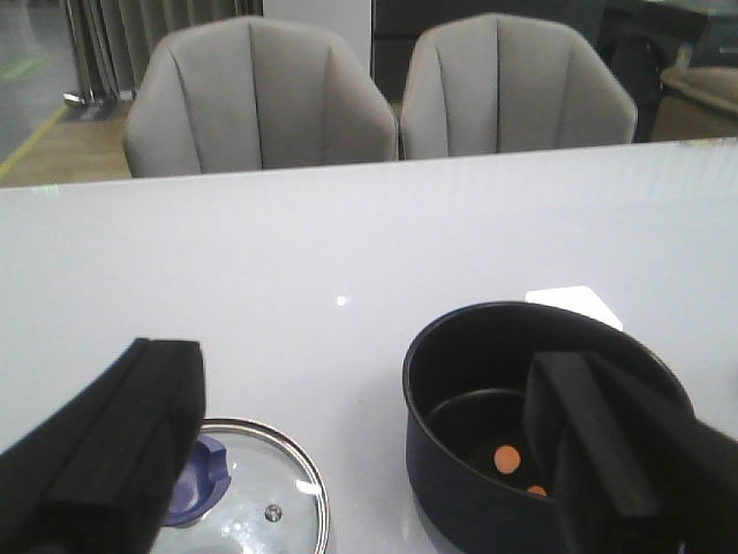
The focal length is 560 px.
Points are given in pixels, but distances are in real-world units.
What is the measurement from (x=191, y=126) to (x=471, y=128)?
0.555 meters

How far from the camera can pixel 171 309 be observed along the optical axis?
0.557 metres

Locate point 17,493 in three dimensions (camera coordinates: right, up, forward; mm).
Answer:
(-42, -29, 69)

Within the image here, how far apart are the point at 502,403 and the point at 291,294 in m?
0.239

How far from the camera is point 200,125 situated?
105.0 centimetres

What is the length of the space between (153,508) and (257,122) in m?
1.085

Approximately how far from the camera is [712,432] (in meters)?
0.077

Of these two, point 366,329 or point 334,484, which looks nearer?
point 334,484

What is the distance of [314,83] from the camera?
3.546 feet

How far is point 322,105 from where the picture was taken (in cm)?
108.8

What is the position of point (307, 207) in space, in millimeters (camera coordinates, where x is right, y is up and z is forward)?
(-83, 59, 751)

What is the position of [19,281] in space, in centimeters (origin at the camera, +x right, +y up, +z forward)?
(-36.7, -3.1, 59.7)

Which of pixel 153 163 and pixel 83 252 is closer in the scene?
pixel 83 252

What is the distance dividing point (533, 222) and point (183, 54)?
0.695 metres

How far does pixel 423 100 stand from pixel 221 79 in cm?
38.1

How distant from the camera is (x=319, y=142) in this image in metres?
1.110

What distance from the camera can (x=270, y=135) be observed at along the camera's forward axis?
1117mm

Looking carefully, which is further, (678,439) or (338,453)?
(338,453)

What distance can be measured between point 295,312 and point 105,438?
479 mm

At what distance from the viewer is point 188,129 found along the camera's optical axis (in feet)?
3.396

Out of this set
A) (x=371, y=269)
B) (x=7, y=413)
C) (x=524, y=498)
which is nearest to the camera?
(x=524, y=498)

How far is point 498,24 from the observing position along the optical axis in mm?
1174

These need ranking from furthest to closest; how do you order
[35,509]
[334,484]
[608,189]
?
1. [608,189]
2. [334,484]
3. [35,509]
